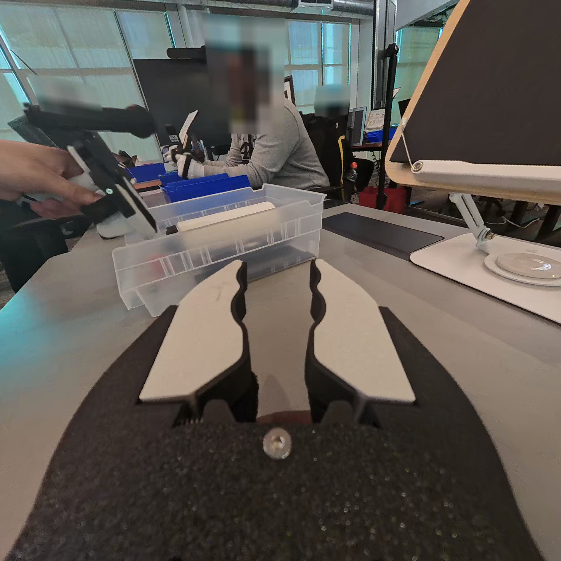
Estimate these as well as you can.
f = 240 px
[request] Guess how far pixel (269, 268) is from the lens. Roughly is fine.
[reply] approximately 36 centimeters
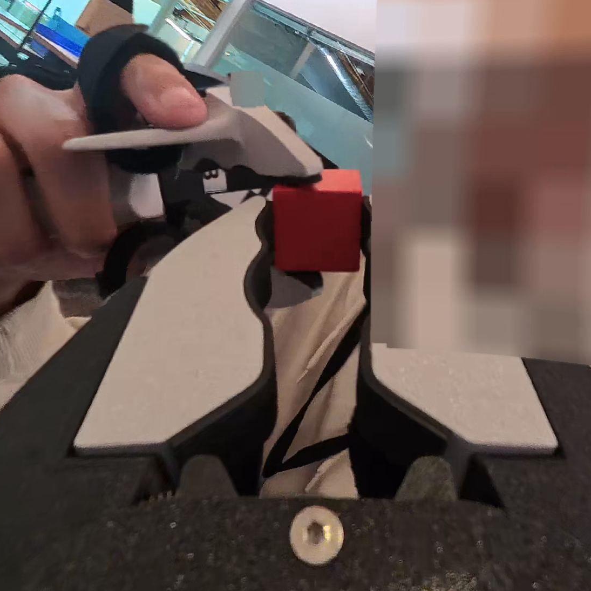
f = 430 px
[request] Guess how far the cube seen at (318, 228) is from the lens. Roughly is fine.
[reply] approximately 12 centimeters
